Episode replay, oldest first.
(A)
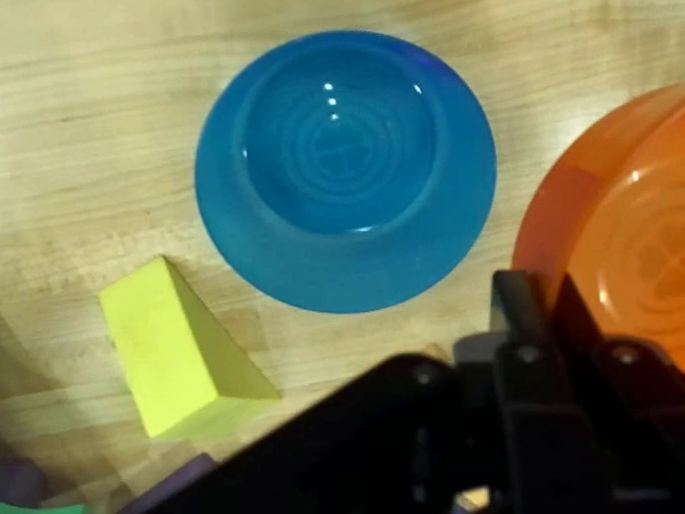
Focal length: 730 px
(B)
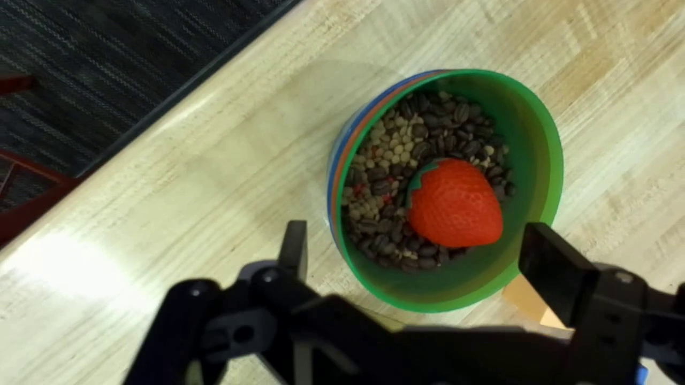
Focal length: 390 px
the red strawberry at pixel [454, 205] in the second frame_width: 4.5 cm.
